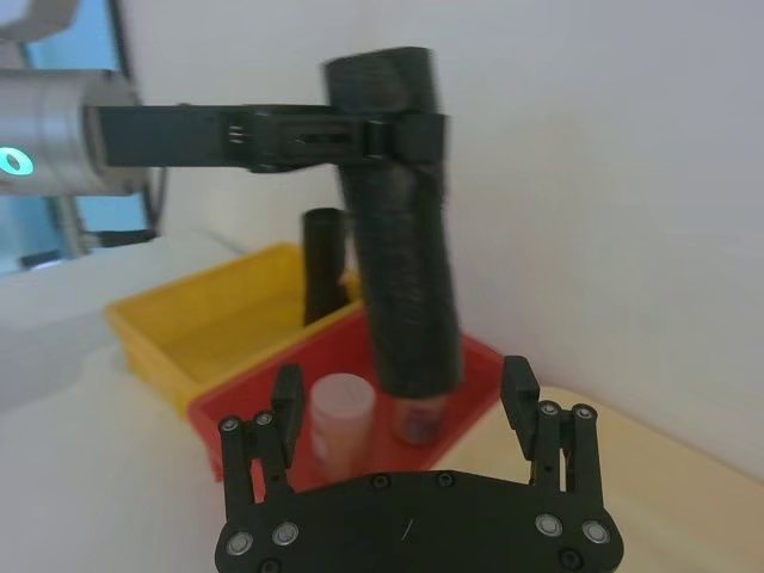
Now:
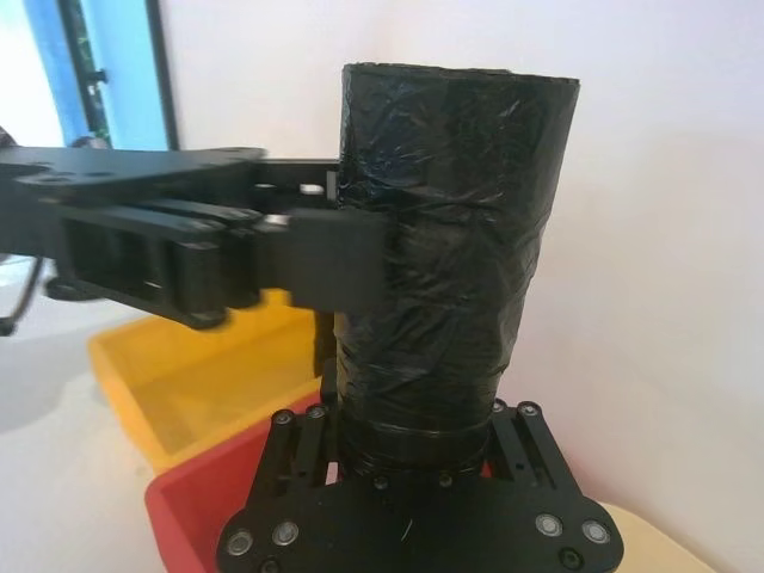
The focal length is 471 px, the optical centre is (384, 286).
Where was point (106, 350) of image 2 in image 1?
[123, 317]
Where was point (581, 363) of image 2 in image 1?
[529, 283]
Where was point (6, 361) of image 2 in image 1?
[16, 341]
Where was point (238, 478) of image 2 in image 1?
[259, 404]
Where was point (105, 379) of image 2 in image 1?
[130, 336]
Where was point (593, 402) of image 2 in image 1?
[540, 314]
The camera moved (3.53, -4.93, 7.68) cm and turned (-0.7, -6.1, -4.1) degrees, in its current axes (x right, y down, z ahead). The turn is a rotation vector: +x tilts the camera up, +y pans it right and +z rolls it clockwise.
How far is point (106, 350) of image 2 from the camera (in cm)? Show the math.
Match in image 1: (123, 317)
Lens distortion: small
Corrected for the turn = (123, 317) rotated by (0.7, 6.1, 4.1) degrees = (184, 294)
Shift in x = 184 − 106 = 78 px
Pixels from centre = 184 − 384 = -200 px
Depth = (focal length × move right − pixels from centre × move ahead) ÷ shift = (471 × 3.53 − (-200) × 7.68) ÷ 78 = (1662.63 − (-1536)) ÷ 78 = 3198.63 ÷ 78 = 41.0 cm
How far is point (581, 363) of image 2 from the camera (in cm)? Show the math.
Match in image 1: (529, 283)
Lens distortion: small
Corrected for the turn = (529, 283) rotated by (0.7, 6.1, 4.1) degrees = (586, 290)
Shift in y = 290 − 363 = -73 px
Pixels from centre = 290 − 286 = 4 px
Depth = (focal length × move down − pixels from centre × move ahead) ÷ shift = (471 × (-4.93) − 4 × 7.68) ÷ (-73) = (-2322.03 − 30.72) ÷ (-73) = -2352.75 ÷ (-73) = 32.2 cm
